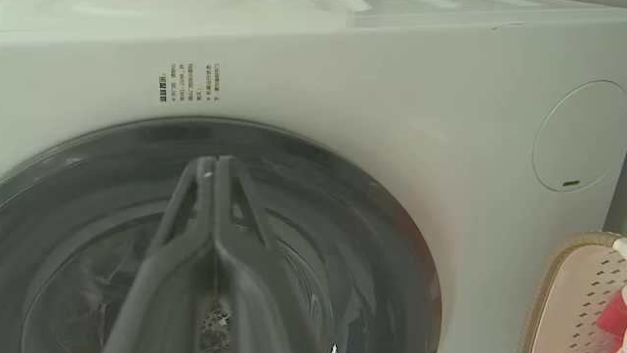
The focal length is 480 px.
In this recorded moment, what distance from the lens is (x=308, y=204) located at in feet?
1.357

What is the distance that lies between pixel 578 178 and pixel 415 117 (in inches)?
7.18

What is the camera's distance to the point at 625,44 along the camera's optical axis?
0.449 m

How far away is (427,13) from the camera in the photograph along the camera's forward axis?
0.460 metres

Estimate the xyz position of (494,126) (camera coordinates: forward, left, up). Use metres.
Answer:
(0.442, -0.155, 0.044)

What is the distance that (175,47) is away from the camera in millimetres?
346

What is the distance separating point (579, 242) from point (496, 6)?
247 millimetres

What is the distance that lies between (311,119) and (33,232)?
0.807ft

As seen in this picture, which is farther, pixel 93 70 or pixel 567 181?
pixel 567 181

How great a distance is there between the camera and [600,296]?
453 millimetres

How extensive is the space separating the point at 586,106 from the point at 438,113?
14.0cm

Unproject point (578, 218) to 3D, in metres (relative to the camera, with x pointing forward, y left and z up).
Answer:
(0.508, -0.255, -0.040)

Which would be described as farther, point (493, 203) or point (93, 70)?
point (493, 203)

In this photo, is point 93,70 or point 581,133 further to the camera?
point 581,133

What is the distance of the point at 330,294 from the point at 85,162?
0.838ft

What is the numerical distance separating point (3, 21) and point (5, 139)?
0.117 meters

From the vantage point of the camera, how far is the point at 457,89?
16.56 inches

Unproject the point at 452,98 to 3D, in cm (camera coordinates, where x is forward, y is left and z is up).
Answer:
(42.2, -11.5, 6.6)

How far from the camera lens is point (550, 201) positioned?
490mm

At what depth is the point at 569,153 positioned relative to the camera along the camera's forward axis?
47.4 centimetres

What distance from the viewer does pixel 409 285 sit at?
45.6 cm
